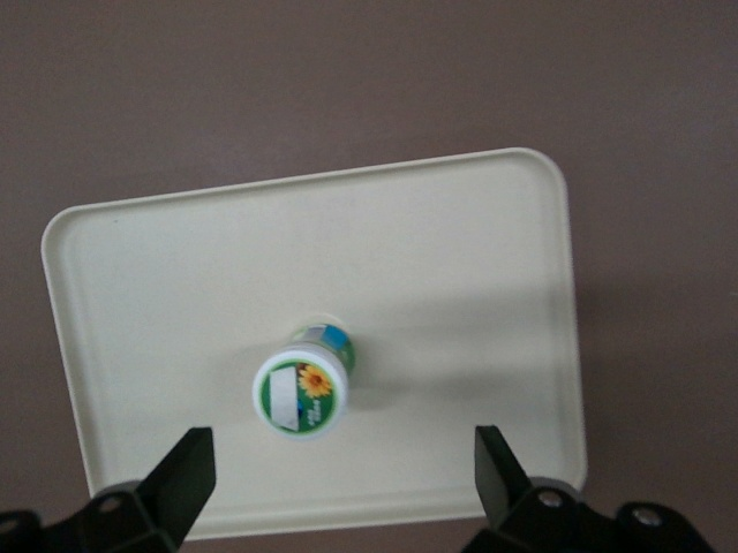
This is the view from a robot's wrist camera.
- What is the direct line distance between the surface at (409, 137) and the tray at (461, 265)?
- 9.9 centimeters
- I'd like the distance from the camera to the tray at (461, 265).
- 32.3 centimeters
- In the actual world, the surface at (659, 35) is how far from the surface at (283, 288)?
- 31.8 centimeters
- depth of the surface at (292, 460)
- 34.5 centimeters
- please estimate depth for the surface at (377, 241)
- 32.4 centimeters
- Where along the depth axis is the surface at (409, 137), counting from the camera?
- 31.7 centimeters
